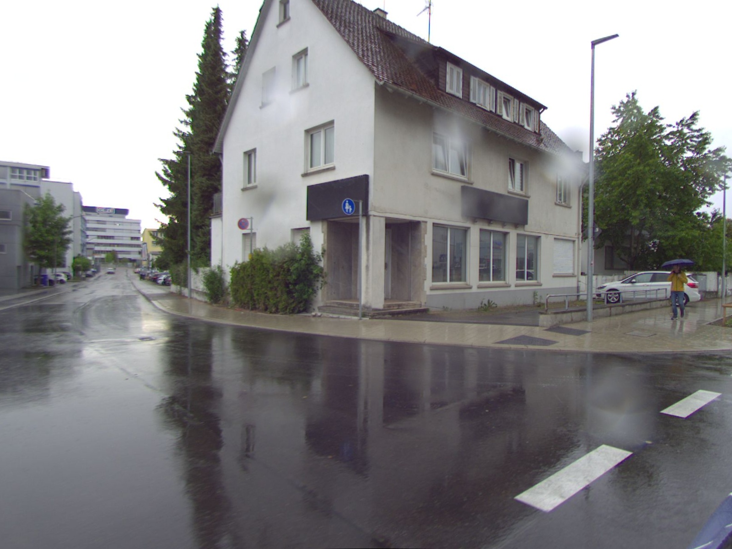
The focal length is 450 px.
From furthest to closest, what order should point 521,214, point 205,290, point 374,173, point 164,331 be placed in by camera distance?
point 205,290 → point 521,214 → point 374,173 → point 164,331

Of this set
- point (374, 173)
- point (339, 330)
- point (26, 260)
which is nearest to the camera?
point (339, 330)

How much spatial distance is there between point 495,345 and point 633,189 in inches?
824

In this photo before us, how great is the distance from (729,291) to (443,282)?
1049 inches

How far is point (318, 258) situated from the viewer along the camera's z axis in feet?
48.1

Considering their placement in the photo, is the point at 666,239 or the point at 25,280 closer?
the point at 666,239

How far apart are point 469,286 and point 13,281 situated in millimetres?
48998

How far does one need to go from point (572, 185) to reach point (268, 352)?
16.2m

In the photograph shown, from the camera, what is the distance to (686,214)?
25070 millimetres

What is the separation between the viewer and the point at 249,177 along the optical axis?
60.9 ft

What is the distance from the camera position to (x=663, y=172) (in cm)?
2483

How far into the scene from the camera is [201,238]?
24797 millimetres

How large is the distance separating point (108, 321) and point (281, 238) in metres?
5.92

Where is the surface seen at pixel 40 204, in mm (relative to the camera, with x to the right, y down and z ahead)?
(-35889, -7447, 51096)

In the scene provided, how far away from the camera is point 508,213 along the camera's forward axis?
17.4 meters

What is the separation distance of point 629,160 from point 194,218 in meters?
25.0

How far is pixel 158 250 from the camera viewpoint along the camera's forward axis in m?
32.9

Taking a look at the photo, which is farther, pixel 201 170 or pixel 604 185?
pixel 604 185

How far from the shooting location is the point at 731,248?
28.6 metres

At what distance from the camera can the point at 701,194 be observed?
25438 millimetres

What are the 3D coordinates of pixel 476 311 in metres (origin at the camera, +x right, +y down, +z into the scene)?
(3.64, 1.17, 14.88)

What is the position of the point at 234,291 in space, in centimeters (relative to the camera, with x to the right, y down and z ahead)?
(-503, 61, 1754)

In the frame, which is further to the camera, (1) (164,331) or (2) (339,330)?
(1) (164,331)
